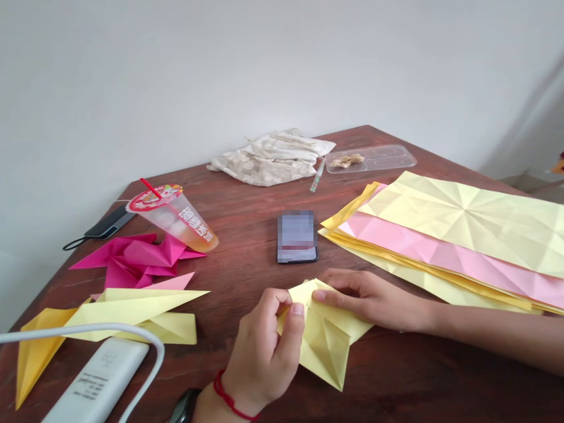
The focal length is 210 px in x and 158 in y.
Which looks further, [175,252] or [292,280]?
[175,252]

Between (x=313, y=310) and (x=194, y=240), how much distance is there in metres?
0.274

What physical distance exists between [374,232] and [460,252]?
4.66 inches

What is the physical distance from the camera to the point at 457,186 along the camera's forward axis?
430 mm

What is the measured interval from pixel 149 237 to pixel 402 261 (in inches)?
19.01

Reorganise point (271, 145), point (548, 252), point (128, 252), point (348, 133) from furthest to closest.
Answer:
point (348, 133) → point (271, 145) → point (128, 252) → point (548, 252)

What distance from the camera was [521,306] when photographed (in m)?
0.248

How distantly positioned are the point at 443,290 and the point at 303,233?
22.4 cm

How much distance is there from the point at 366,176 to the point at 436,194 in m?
0.163

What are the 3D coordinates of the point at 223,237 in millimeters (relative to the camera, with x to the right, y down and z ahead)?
(-127, 75, 458)

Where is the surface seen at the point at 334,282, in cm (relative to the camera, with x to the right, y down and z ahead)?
(6.5, 11.7, 26.3)

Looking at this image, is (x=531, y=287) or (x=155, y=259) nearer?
(x=531, y=287)

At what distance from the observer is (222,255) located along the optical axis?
1.356 feet

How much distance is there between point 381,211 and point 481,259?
6.34 inches

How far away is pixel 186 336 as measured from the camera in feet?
0.863

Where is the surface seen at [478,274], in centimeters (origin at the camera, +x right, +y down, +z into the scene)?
(25.9, 11.0, 28.2)

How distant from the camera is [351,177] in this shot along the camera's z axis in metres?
0.540

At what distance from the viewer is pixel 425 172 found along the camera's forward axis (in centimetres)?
50.4

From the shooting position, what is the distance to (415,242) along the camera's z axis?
13.22 inches

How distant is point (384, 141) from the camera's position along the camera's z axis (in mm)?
660

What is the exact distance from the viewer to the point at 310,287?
254 mm

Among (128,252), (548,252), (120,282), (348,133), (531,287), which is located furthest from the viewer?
(348,133)

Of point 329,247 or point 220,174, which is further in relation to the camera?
point 220,174
